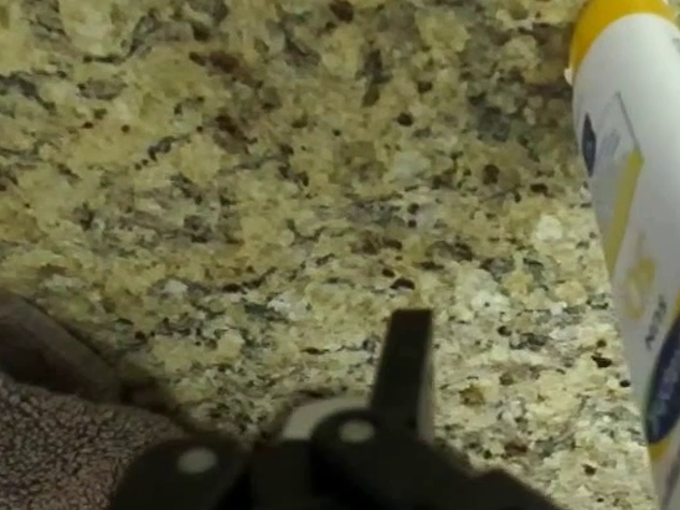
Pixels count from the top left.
(1) What's the distance to the counter seen at [152, 93] from the camera position? A rough figure will do. Don't use digits.
Solution: Two hundred sixty-six millimetres
(2) How far back from the lens is the point at [215, 464]? A rough figure will do. Don't use digits.
Solution: One hundred twelve millimetres
(3) What's the camera depth reading for the point at [454, 335]? A rough figure will do. Don't use digits.
Solution: Three hundred eleven millimetres
(4) How far do you reckon the point at [71, 257] is from the counter seen at [152, 93]? A rough figure will do. Don't use digits.
Solution: Seventy millimetres
(5) Camera distance of the point at [189, 62]? A rough figure will do. Don't use digits.
Solution: Two hundred fifty-eight millimetres
(6) Would you say the point at [417, 272] sits under 500 millimetres away from the camera? Write 1 for yes and 0 for no.
Solution: 1
